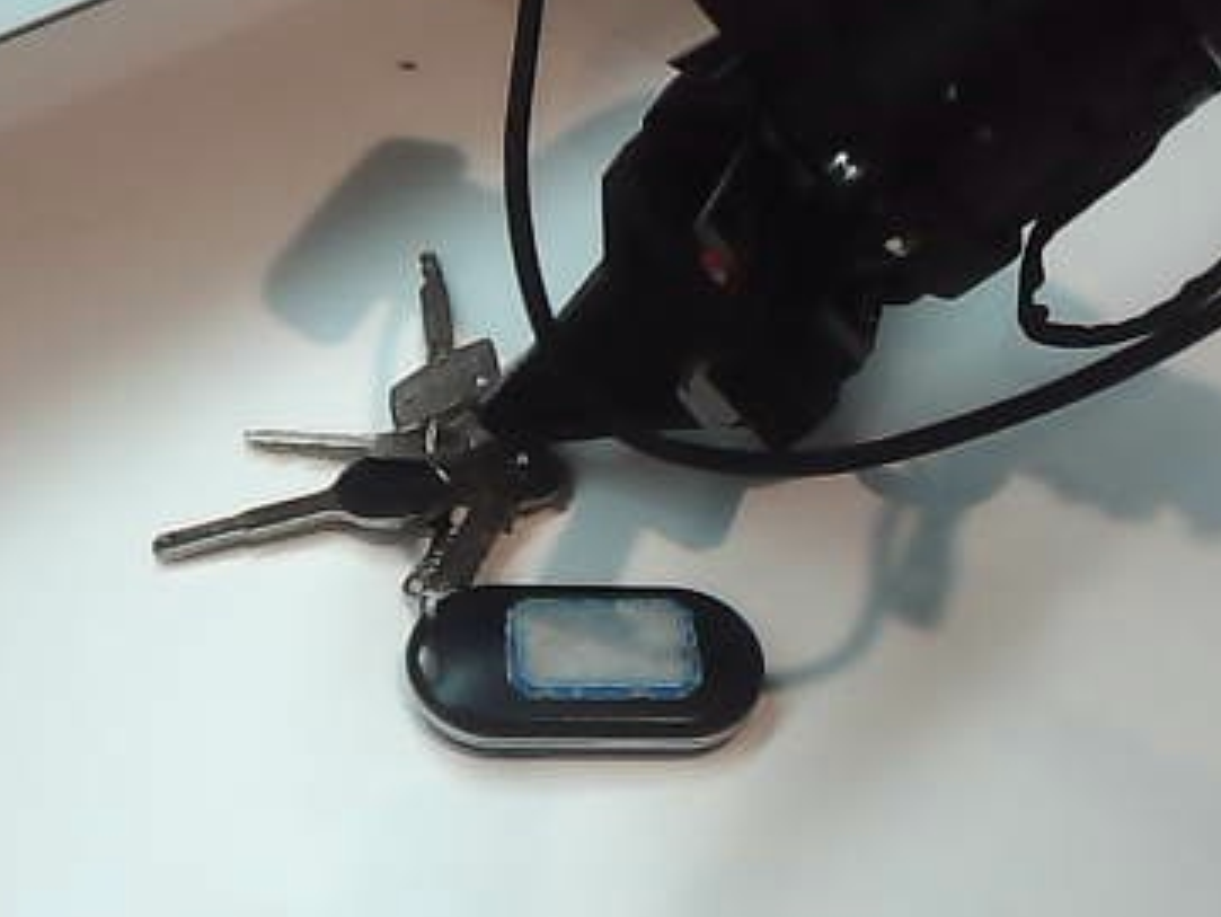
I'd like the real length of the black oval fob, please. (Unit: inches) Roughly is fine.
3
depth of the black oval fob
(Unit: inches) Roughly is fine.
12
3.2 inches: is the black oval fob wider than that? Return a boolean.
False
